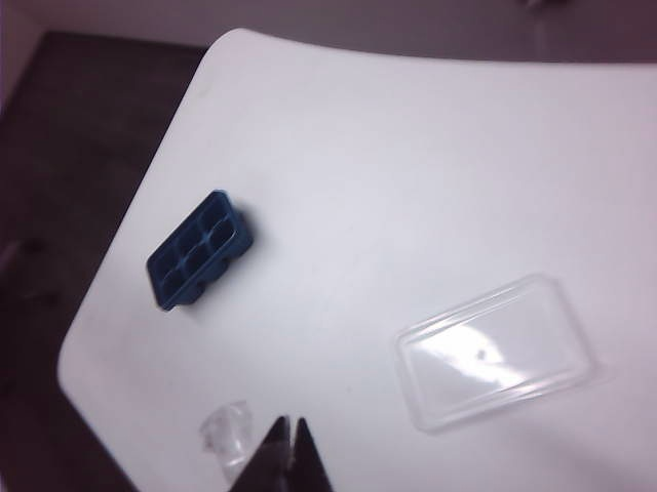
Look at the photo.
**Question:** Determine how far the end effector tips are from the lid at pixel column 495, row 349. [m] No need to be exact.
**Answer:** 0.23 m

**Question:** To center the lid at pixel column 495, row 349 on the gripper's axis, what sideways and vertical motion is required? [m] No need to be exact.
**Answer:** 0.11 m right, 0.13 m down

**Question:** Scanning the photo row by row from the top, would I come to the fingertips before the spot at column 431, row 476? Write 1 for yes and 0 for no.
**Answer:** 1

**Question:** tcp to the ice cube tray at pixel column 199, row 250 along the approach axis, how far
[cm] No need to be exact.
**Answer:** 31 cm

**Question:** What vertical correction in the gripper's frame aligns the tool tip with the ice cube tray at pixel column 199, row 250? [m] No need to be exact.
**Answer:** 0.15 m down

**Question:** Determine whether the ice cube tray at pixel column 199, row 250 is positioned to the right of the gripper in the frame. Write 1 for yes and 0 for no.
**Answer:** 0

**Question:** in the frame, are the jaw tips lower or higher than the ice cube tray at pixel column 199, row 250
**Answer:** lower

